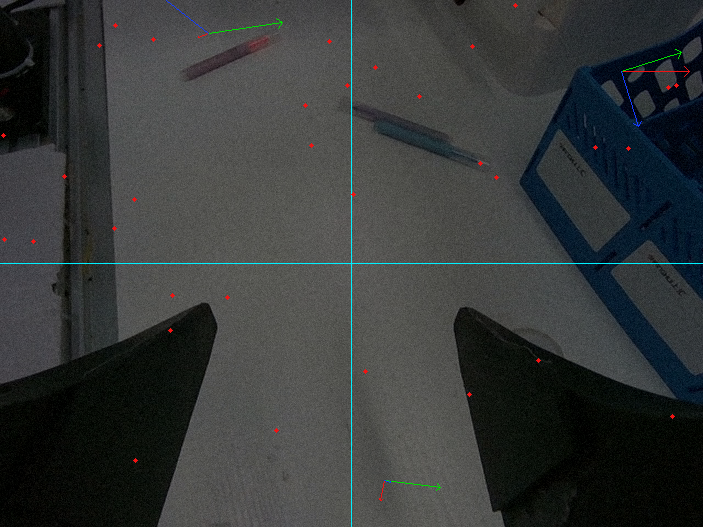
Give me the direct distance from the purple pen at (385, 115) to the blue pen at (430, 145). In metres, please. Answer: 0.056
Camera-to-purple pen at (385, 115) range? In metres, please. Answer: 0.426
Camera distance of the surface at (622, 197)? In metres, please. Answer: 0.288
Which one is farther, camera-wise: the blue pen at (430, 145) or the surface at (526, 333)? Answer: blue pen at (430, 145)
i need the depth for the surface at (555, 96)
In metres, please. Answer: 0.447
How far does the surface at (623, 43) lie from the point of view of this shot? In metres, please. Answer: 0.418
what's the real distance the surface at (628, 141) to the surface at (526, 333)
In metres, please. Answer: 0.152
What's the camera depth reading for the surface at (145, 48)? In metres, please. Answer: 0.489
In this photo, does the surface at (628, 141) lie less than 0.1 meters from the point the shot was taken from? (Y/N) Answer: N.
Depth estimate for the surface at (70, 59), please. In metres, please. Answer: 0.497
